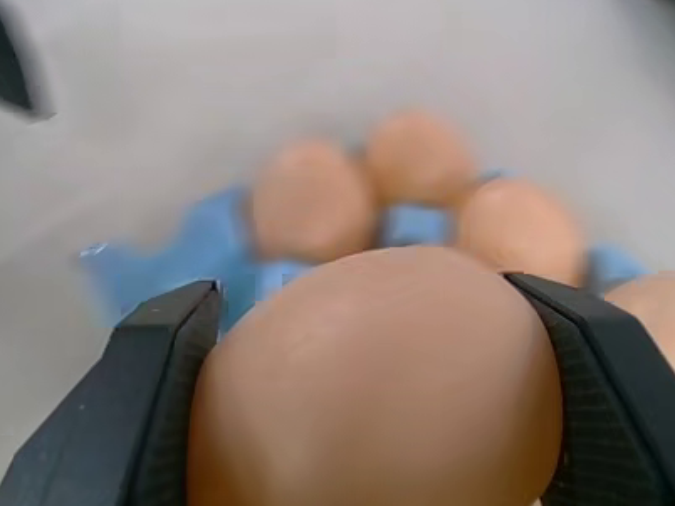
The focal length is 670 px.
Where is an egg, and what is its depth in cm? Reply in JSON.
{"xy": [375, 419], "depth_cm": 7.1}
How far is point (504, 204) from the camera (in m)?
0.21
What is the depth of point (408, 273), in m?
0.08
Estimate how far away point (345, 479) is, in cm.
6.9
